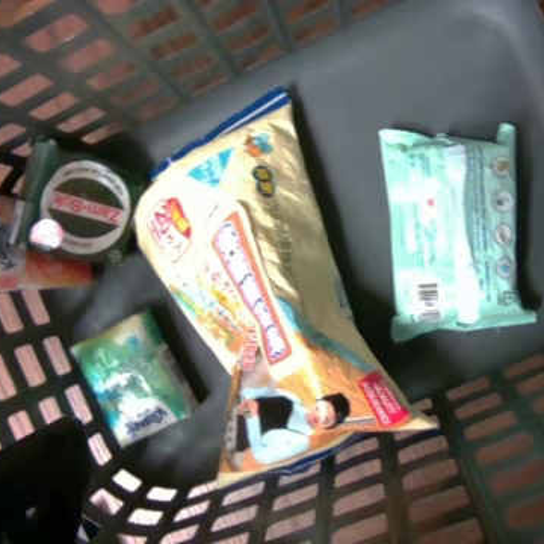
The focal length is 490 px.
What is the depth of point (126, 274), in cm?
33.6
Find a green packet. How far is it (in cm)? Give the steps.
Location: (452, 189)
Opposite edges: (452, 138), (464, 330)
Size in the image = sqrt((464 - 452)^2 + (330 - 138)^2) = 192 px
Physical size: about 11.2 cm
Depth = focal length * physical size / size in the image = 490 * 11.2 / 192 = 28.6 cm
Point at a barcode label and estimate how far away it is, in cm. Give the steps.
Location: (428, 289)
Opposite edges: (429, 283), (429, 321)
Size in the image = 321 - 283 = 38 px
Physical size: about 2.3 cm
Depth = focal length * physical size / size in the image = 490 * 2.3 / 38 = 29.7 cm
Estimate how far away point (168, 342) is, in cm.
33.5
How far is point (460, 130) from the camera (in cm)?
30.6
